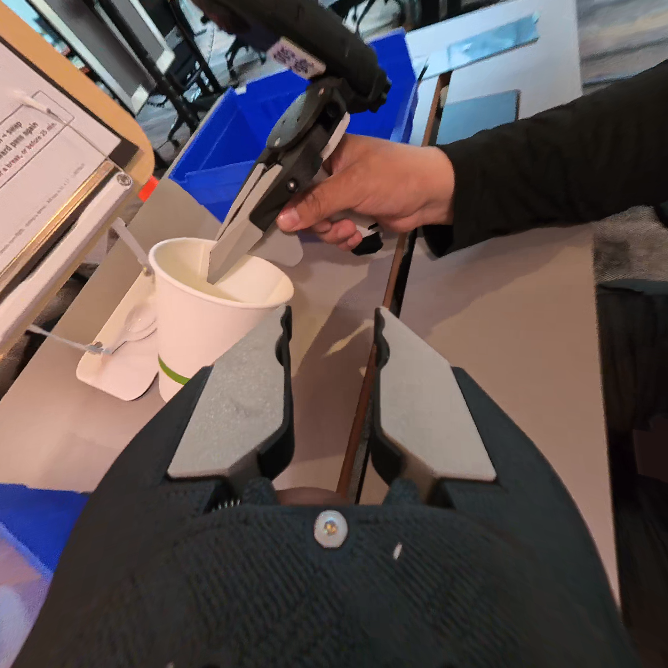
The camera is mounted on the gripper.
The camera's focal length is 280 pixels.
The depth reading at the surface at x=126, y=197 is 30.6 centimetres.
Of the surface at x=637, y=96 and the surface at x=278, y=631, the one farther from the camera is the surface at x=637, y=96.
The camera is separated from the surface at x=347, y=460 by 24.1 centimetres.
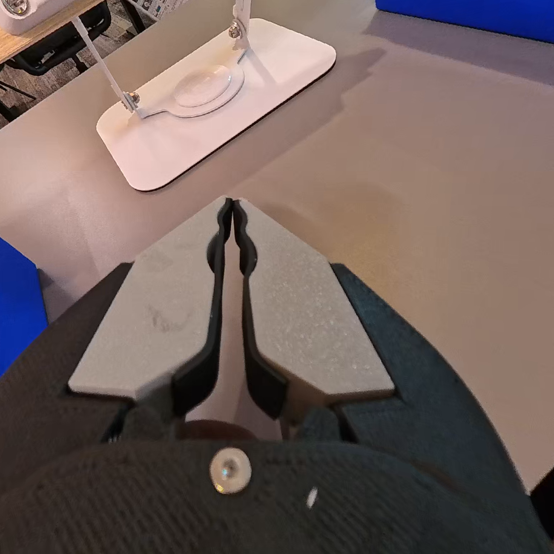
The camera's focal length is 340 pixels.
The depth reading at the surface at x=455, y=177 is 22.0 centimetres.
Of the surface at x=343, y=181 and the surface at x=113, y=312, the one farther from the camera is the surface at x=343, y=181.
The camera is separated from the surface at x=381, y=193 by 22.6 centimetres.
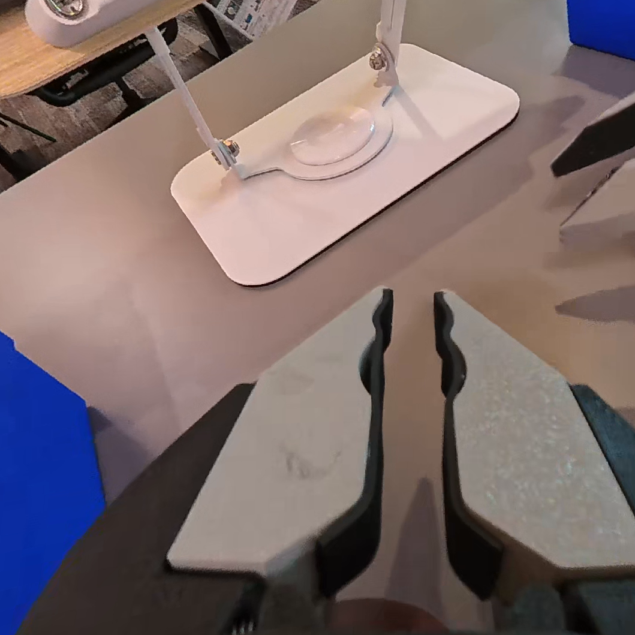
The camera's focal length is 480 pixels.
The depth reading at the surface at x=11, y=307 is 38.1 centimetres.
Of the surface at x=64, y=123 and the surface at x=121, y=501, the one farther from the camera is the surface at x=64, y=123.
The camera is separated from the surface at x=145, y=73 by 275.6 centimetres.
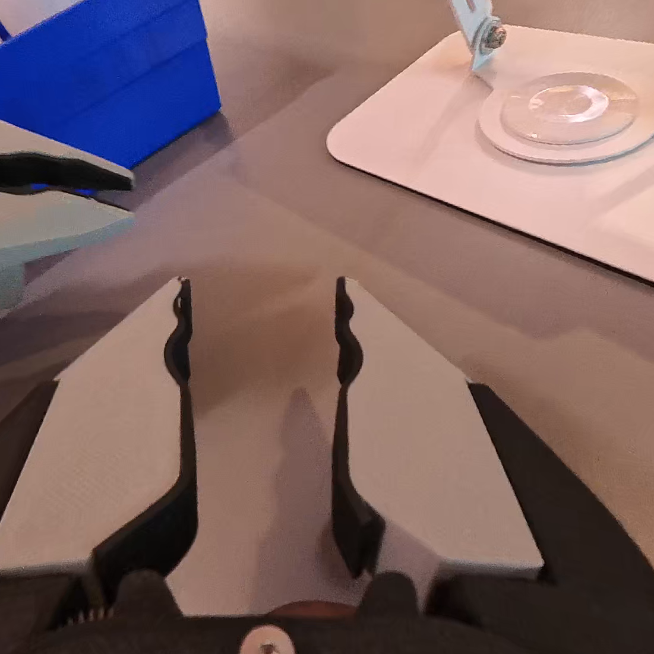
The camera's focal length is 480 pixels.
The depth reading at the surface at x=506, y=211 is 24.5 centimetres.
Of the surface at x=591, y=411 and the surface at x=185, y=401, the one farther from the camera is the surface at x=591, y=411.
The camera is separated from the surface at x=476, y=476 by 7.8 centimetres.
